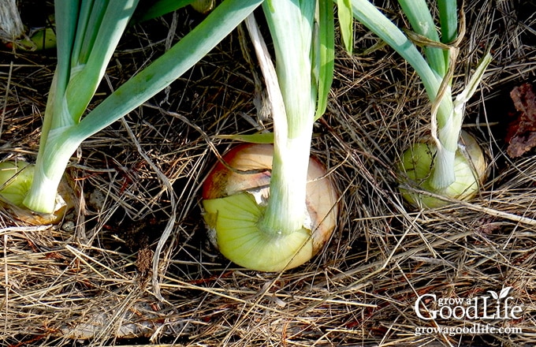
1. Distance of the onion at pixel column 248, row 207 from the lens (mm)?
542 mm
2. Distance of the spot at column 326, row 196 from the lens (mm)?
562 mm
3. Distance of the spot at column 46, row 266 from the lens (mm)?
570 mm
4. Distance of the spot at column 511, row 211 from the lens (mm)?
591 mm
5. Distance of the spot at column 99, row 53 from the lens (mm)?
477 mm
